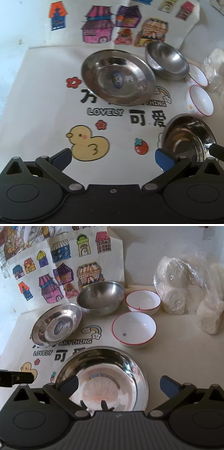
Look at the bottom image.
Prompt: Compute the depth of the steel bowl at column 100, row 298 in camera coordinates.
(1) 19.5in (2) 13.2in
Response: (2)

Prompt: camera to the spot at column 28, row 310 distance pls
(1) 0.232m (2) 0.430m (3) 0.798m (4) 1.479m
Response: (2)

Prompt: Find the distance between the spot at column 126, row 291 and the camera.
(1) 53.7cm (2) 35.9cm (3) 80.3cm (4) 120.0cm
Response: (2)

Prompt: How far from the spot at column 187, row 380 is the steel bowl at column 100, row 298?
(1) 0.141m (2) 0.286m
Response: (2)

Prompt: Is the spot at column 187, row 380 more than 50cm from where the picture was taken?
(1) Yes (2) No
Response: (2)

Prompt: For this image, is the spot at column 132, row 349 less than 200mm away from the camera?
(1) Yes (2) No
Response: (2)

